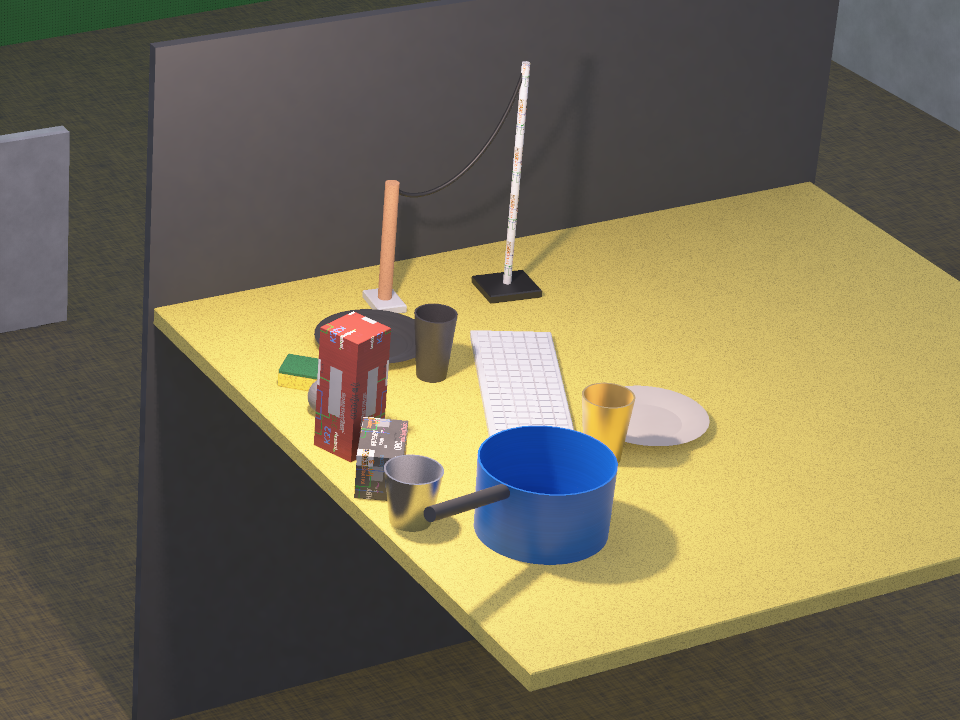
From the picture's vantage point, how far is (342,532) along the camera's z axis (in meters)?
5.46

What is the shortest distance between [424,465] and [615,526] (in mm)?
291

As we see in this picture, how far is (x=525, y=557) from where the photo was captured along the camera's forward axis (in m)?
4.43

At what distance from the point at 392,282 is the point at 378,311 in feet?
0.20

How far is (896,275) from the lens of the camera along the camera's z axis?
535.4 centimetres

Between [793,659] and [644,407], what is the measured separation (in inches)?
41.98

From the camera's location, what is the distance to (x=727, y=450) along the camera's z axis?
187.76 inches

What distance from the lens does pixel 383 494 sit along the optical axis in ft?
14.95

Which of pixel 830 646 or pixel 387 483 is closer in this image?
pixel 387 483

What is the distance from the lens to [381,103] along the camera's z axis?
5.10 m

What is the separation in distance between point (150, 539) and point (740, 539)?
116.6cm

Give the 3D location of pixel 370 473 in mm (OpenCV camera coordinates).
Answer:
(-158, 163, 4541)

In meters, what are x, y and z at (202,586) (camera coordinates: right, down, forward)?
(-0.471, 0.385, 5.352)

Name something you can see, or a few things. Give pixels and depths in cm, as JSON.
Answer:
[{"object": "cup", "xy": [433, 340], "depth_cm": 484.8}]

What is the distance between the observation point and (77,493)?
240.05 inches

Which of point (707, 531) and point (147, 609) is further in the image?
point (147, 609)

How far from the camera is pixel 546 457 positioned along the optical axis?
457.7 cm

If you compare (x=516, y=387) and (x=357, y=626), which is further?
(x=357, y=626)
